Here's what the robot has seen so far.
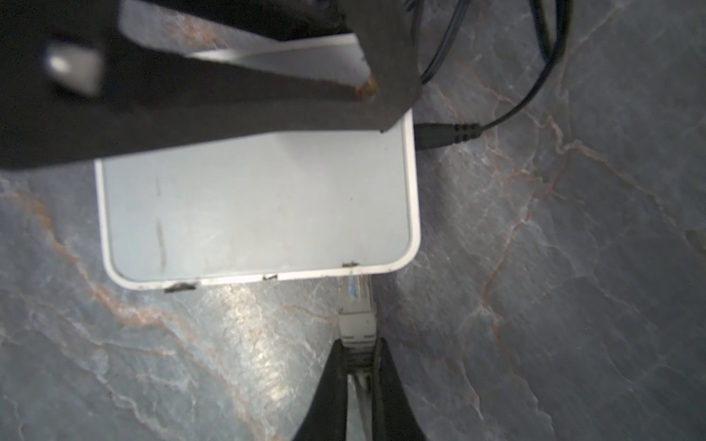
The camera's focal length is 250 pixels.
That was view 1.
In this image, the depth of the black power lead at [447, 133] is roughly 9 cm.
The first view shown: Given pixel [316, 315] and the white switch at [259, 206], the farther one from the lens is pixel [316, 315].
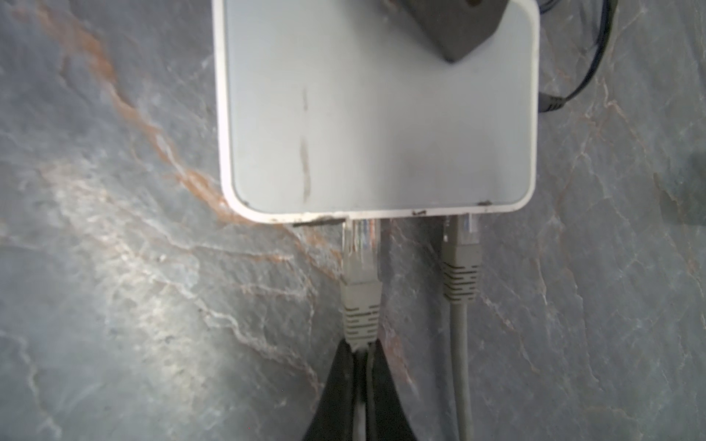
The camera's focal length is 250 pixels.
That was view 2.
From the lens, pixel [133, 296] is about 8 cm away.
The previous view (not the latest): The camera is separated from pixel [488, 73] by 10 cm.
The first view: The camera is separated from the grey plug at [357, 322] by 8 cm.
